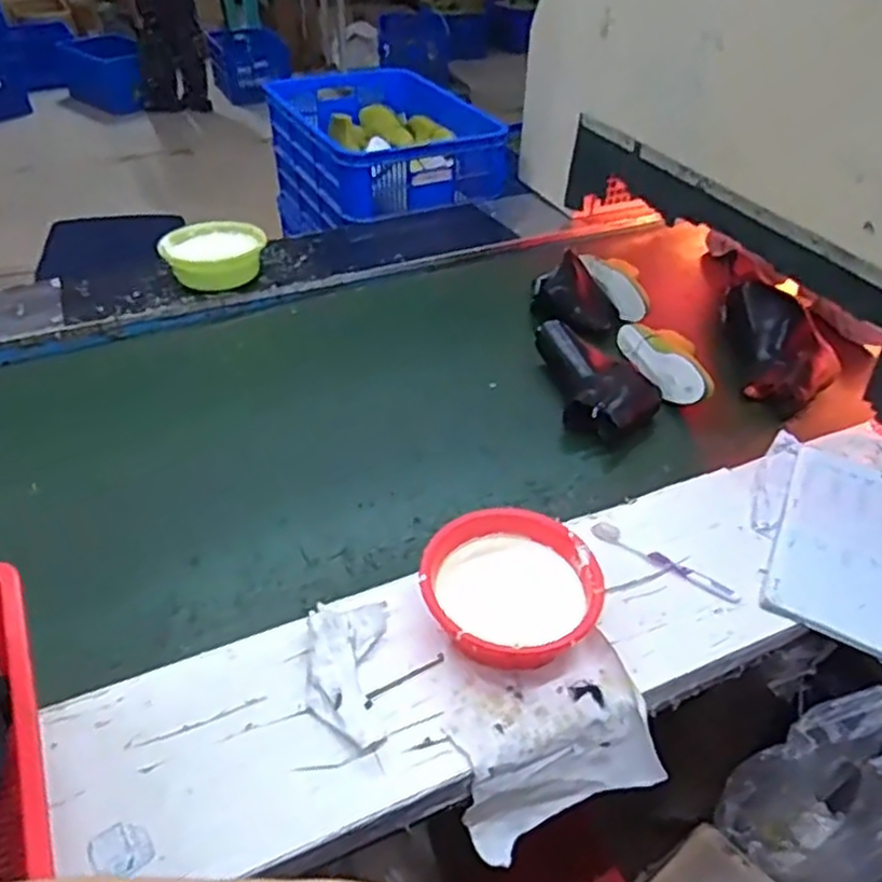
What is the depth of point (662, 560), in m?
0.913
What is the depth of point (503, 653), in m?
0.788
